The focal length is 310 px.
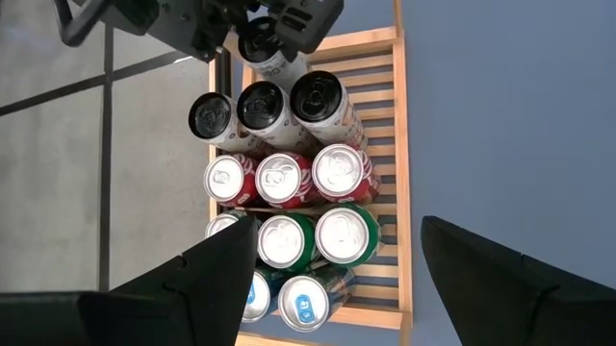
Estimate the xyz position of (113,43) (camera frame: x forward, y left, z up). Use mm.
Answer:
(1697, 1087, 732)

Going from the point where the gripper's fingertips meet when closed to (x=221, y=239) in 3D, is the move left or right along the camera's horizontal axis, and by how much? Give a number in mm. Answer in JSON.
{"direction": "left", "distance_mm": 34}

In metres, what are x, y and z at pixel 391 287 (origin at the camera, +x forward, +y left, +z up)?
(0.388, -0.101, -0.139)

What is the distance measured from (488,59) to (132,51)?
1.778m

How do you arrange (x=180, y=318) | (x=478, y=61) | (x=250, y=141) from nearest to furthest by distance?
1. (x=180, y=318)
2. (x=250, y=141)
3. (x=478, y=61)

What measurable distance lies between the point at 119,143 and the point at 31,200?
0.673m

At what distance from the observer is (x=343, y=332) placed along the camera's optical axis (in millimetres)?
401

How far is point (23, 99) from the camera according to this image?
1883 millimetres

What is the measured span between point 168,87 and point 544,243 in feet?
5.203

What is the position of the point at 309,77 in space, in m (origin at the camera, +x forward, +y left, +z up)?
(0.311, 0.001, 0.099)

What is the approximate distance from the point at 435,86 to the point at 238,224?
401 mm

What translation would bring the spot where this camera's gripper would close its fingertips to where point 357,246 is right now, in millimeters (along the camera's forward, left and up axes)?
(186, -35, -47)

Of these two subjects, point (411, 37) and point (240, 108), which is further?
point (411, 37)

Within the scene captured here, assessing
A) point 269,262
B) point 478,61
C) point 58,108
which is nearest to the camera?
point 269,262

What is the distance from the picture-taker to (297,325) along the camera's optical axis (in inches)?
11.20

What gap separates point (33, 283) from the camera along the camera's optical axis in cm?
158.9

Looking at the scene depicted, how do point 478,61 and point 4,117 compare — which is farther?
point 4,117

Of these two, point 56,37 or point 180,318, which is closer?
point 180,318

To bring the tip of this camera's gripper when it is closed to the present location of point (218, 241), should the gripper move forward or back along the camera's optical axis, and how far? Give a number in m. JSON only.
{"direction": "back", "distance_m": 0.026}

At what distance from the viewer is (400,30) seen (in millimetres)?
404

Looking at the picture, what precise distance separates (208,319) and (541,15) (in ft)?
1.681

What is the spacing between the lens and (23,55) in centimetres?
195.2

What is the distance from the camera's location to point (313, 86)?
308 mm

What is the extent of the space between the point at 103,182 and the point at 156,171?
33.9 cm

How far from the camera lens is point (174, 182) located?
1.405m

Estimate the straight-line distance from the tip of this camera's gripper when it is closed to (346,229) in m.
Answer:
0.197

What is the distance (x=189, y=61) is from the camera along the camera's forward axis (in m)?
1.493
